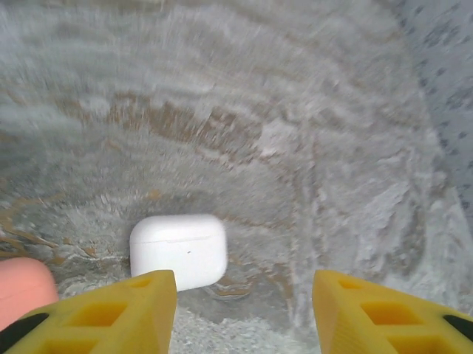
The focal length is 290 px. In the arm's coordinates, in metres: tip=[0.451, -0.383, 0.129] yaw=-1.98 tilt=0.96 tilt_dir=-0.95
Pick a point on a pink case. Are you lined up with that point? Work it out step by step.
Pink case: pixel (26, 280)
Spot straight below the gripper: (140, 279)
Error right in the picture ≈ -0.056 m
Error up in the picture ≈ -0.001 m
Picture right, in the arm's axes = (cos(yaw), sin(yaw)) = (cos(-1.98), sin(-1.98)) = (-0.398, -0.917)
Picture up, in the arm's axes = (-sin(yaw), cos(yaw)) = (0.917, -0.398)
Move = error right · picture right + error up · picture up = -0.056 · (-0.398, -0.917) + (-0.001) · (0.917, -0.398) = (0.021, 0.052) m
Target = tip + move = (0.451, -0.383) + (0.021, 0.052) = (0.472, -0.331) m
Length of the move = √(0.021² + 0.052²) = 0.056 m
Lined up (within 0.02 m)? 0.056 ≥ 0.02, so no
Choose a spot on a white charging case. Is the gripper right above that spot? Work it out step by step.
White charging case: pixel (186, 245)
Spot straight below the gripper: (140, 279)
Error right in the picture ≈ 0.019 m
Error up in the picture ≈ 0.019 m
Picture right, in the arm's axes = (cos(yaw), sin(yaw)) = (cos(-1.98), sin(-1.98)) = (-0.398, -0.917)
Picture up, in the arm's axes = (-sin(yaw), cos(yaw)) = (0.917, -0.398)
Move = error right · picture right + error up · picture up = 0.019 · (-0.398, -0.917) + 0.019 · (0.917, -0.398) = (0.010, -0.025) m
Target = tip + move = (0.451, -0.383) + (0.010, -0.025) = (0.461, -0.408) m
Length of the move = √(0.010² + (-0.025)²) = 0.027 m
Lined up (within 0.02 m)? 0.027 ≥ 0.02, so no
